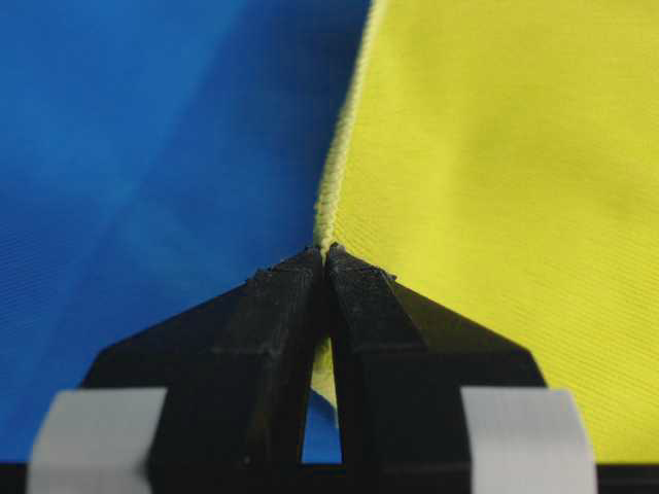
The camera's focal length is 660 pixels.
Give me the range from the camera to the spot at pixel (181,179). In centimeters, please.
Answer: 22.7 centimeters
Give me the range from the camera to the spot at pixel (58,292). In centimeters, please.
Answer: 21.9 centimeters
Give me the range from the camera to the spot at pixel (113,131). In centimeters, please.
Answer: 23.0 centimeters
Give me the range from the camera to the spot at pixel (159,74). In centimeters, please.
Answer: 23.4 centimeters
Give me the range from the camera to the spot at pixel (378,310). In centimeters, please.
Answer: 10.1 centimeters
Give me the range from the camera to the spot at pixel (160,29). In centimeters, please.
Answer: 23.8 centimeters
